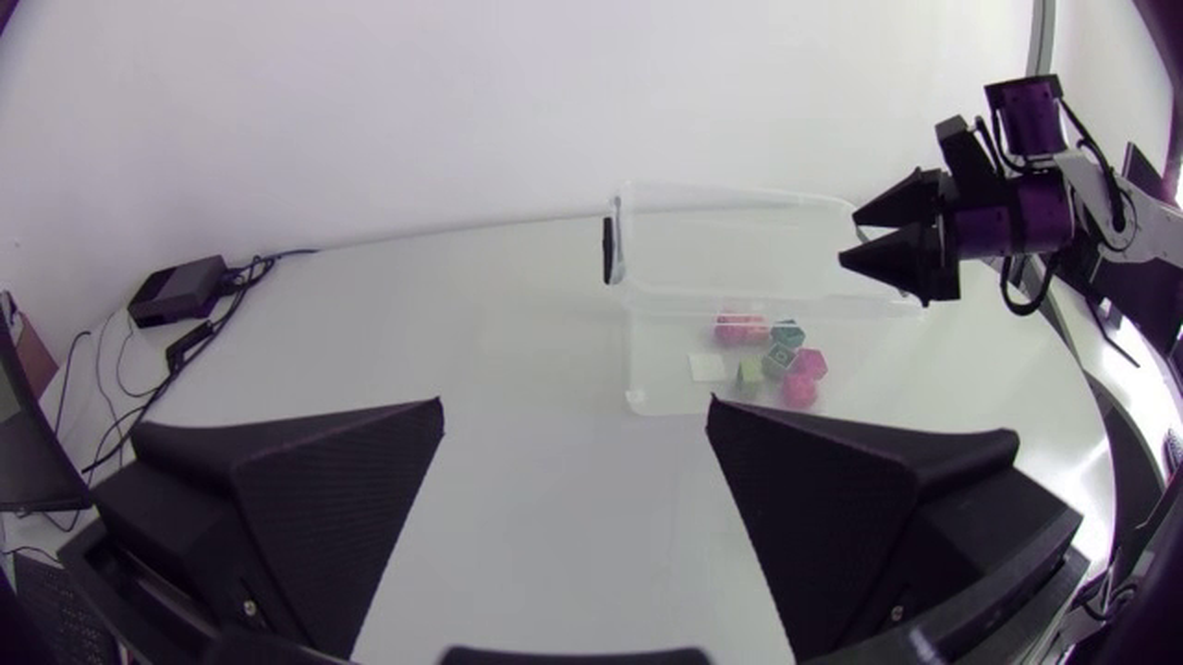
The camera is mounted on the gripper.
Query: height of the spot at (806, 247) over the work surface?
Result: 120 mm
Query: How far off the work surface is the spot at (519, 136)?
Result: 151 mm
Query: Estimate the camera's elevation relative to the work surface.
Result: 352 mm
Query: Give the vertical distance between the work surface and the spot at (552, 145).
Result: 130 mm
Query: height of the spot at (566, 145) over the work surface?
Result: 129 mm
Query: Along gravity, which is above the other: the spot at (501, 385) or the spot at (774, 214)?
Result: the spot at (774, 214)
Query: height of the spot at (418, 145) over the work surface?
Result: 156 mm
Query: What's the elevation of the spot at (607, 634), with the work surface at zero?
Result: 0 mm
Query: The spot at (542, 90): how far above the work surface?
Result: 223 mm
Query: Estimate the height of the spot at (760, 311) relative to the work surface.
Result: 167 mm
